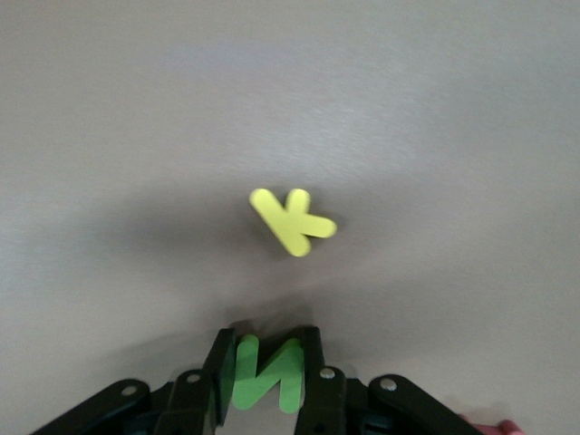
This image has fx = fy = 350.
- estimated depth of the surface at (537, 270): 0.157 metres.
- distance from the surface at (79, 73) to the surface at (427, 349): 0.195 metres.
- point-to-point distance the surface at (266, 138)–the surface at (537, 270): 0.135 metres.
- the surface at (266, 138) depth value: 0.150 metres.
- real distance the surface at (396, 53) to the surface at (362, 180): 0.055 metres.
- measured depth of the surface at (427, 349): 0.160 metres.
- range to the surface at (79, 73): 0.147 metres.
